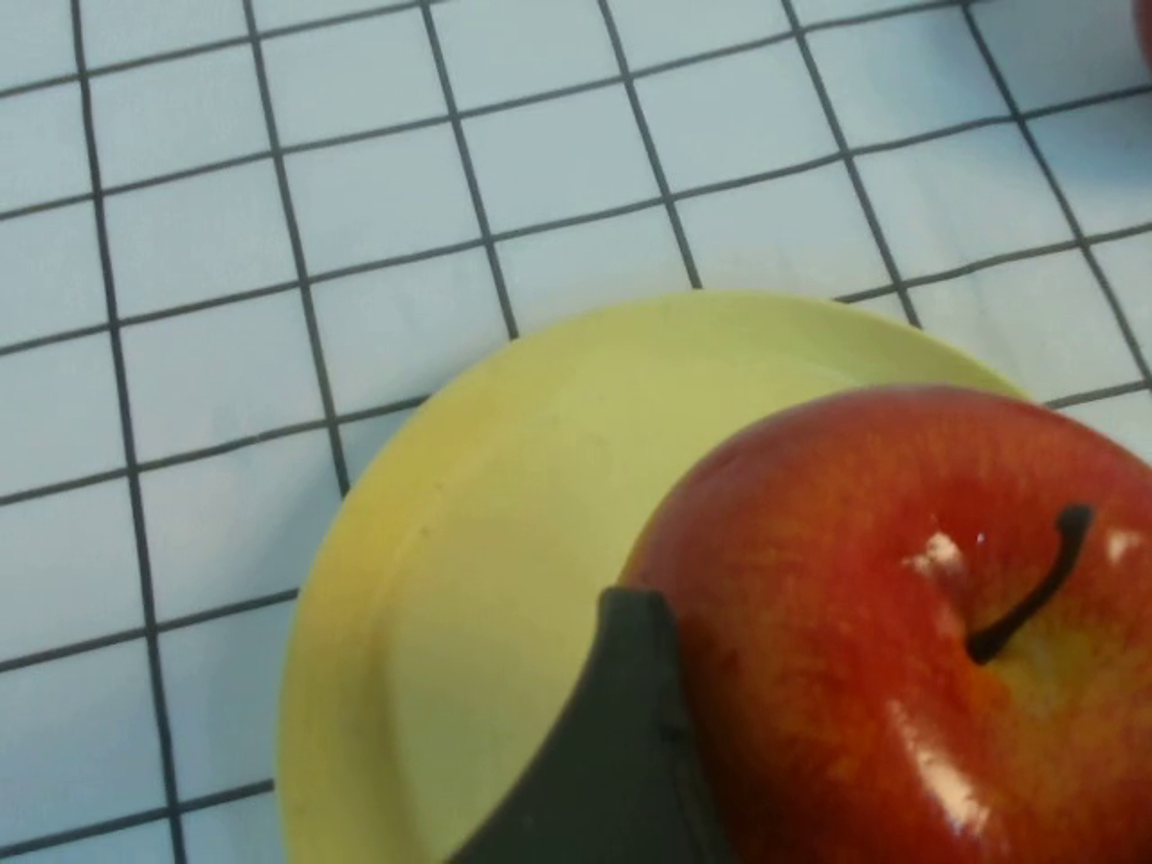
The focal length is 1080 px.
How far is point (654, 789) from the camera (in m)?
0.079
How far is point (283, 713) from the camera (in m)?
0.229
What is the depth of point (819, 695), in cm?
9.6
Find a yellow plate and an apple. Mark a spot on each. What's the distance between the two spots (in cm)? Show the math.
Yellow plate: at (445, 616), depth ~ 25.0 cm
Apple: at (902, 575), depth ~ 10.5 cm
Offset in the image plane ~ 6.6 cm
Depth offset = 25.0 - 10.5 = 14.5 cm
Distance = sqrt(offset in the image plane**2 + depth offset**2) = sqrt(6.6**2 + 14.5**2) = 15.9 cm
